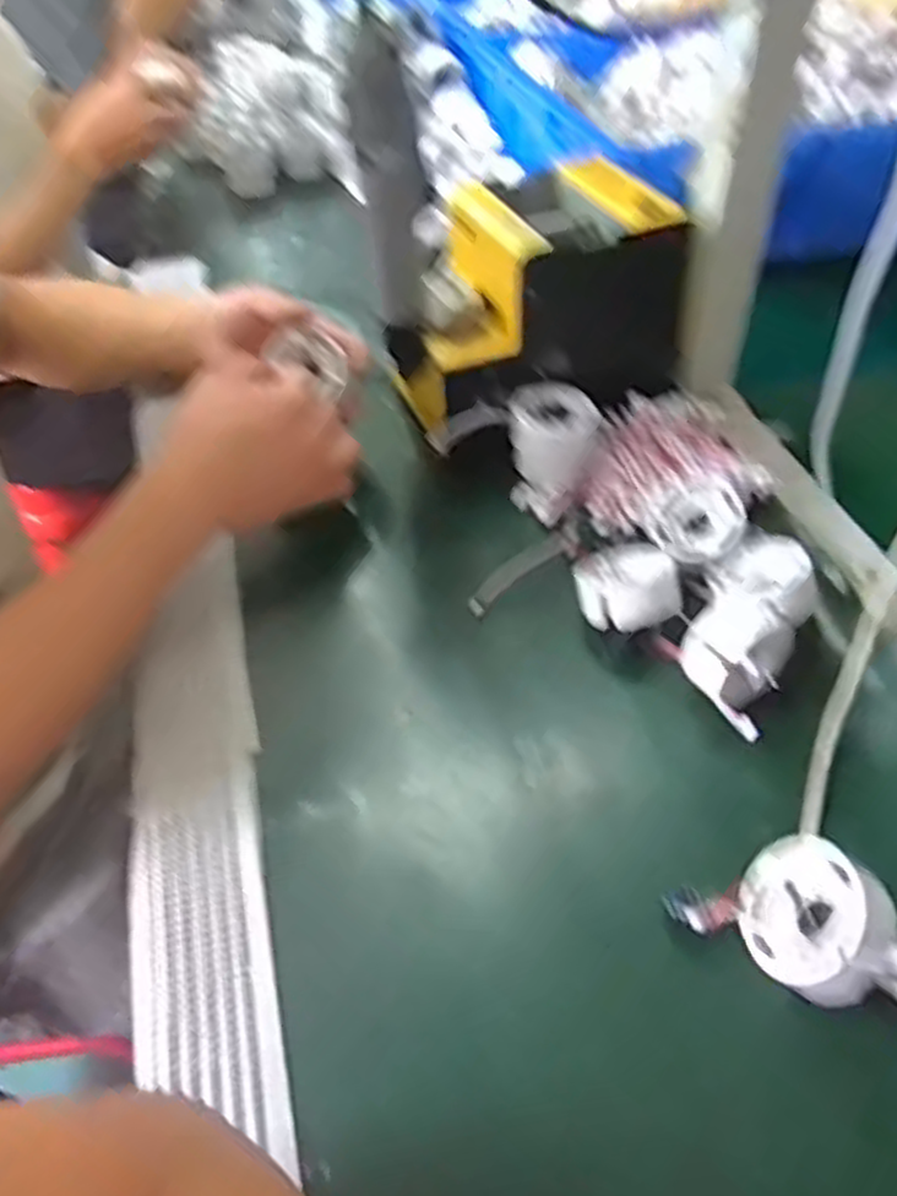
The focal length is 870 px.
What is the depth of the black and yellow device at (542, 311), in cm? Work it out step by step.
Endpoints: (392, 338), (677, 338)
Real size ≈ 20.0 cm
Apparent size = 677 − 392 = 285 px
Depth = focal length × real size ÷ apparent size = 870 × 20.0 ÷ 285 = 61.1 cm
